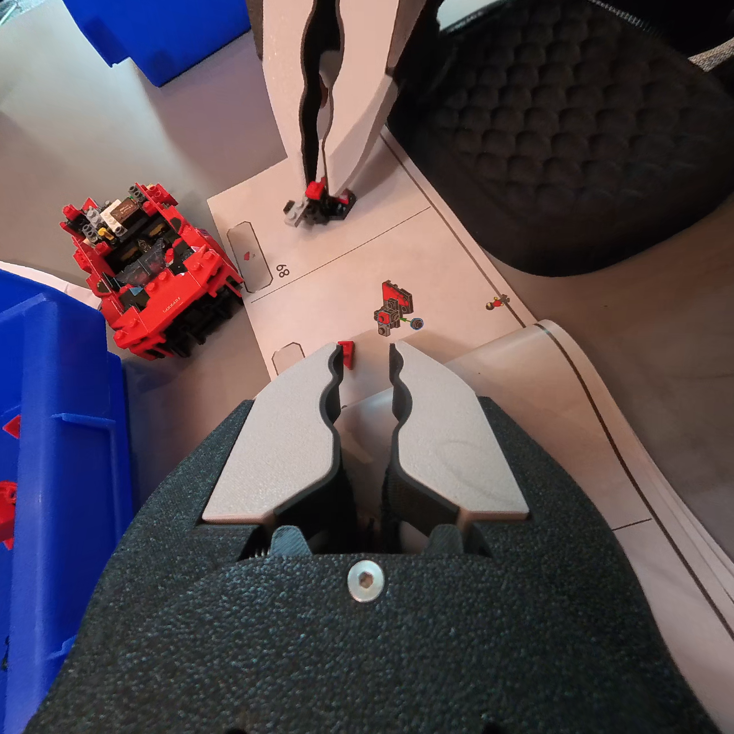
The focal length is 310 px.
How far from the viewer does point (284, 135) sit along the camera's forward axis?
0.511 feet

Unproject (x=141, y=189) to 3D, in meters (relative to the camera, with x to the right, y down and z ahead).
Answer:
(-0.138, -0.108, 0.188)

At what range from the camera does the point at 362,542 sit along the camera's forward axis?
12.8 cm

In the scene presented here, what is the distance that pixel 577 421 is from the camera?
11.7 cm

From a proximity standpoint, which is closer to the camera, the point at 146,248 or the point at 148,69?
the point at 146,248

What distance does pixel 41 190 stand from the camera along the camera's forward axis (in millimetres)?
259

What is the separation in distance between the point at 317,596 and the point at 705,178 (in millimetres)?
205

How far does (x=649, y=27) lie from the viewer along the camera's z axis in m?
0.169

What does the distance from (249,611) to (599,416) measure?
126mm

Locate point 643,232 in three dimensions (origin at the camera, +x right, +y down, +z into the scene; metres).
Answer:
(0.117, -0.057, 0.131)

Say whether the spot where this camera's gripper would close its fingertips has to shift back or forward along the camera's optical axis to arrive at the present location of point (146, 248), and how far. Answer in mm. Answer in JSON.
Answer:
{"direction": "forward", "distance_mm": 56}

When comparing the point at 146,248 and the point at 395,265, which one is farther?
the point at 146,248

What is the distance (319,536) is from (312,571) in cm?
8.9

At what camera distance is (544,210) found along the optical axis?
13.8cm

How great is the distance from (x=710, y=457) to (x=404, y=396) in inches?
4.66

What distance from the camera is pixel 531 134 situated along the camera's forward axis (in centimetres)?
15.1

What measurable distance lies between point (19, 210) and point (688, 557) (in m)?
0.466

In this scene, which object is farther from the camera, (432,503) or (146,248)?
(146,248)

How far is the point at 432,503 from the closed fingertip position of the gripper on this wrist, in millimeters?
88

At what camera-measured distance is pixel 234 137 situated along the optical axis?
227mm

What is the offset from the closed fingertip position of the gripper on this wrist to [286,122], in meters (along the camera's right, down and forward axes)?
(-0.039, -0.112, 0.008)

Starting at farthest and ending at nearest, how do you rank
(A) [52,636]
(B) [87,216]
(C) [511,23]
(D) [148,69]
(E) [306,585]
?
(D) [148,69] > (B) [87,216] > (C) [511,23] > (A) [52,636] > (E) [306,585]

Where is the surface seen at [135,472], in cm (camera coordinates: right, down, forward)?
(-12.1, 5.5, 16.1)

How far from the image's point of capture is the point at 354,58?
13.3cm

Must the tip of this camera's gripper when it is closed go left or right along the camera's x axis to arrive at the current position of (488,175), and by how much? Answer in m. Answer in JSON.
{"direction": "right", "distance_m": 0.059}

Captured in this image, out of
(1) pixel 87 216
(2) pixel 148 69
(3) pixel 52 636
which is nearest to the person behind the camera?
(3) pixel 52 636

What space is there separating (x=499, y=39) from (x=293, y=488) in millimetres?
255
